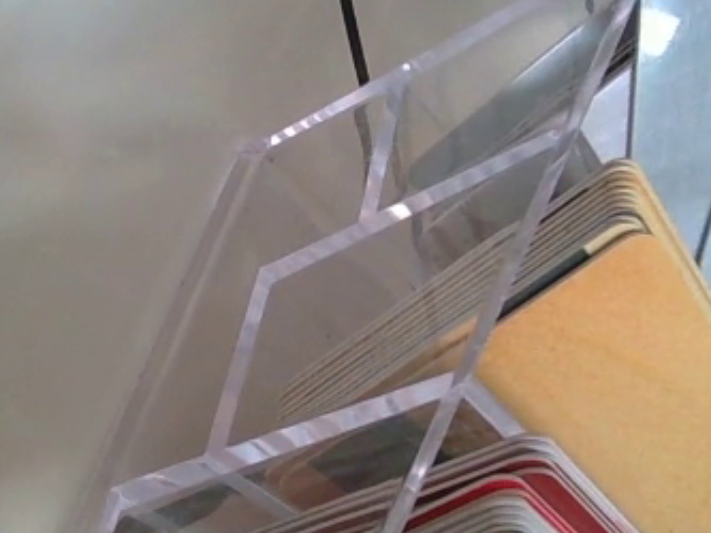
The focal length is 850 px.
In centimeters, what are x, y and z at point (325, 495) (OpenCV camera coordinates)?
(-0.4, 2.9, 10.6)

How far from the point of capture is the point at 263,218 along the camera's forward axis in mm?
142

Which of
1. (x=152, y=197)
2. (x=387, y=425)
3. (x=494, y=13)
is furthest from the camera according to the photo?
(x=494, y=13)

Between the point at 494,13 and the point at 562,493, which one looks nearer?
the point at 562,493

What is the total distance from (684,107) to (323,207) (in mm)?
63

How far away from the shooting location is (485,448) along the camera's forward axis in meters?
0.102

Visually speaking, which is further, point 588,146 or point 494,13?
point 494,13

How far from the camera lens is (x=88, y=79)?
4.64 inches

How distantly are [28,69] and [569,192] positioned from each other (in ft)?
0.236

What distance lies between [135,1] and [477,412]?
7.8cm

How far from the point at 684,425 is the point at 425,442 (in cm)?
4.6

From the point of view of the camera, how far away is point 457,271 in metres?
0.110

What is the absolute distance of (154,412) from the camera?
0.120 metres

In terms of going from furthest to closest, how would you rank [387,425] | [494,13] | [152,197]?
[494,13]
[152,197]
[387,425]

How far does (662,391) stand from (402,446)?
0.039 metres

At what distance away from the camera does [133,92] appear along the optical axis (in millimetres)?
124

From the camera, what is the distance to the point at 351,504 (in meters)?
0.097

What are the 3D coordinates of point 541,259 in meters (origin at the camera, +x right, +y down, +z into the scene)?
(0.022, -0.001, 0.104)

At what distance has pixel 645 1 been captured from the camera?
10.9 centimetres

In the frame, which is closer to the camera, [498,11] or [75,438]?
[75,438]

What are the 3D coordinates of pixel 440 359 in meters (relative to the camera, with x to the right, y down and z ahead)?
(0.010, 0.011, 0.103)

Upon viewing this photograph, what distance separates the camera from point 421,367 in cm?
10.4
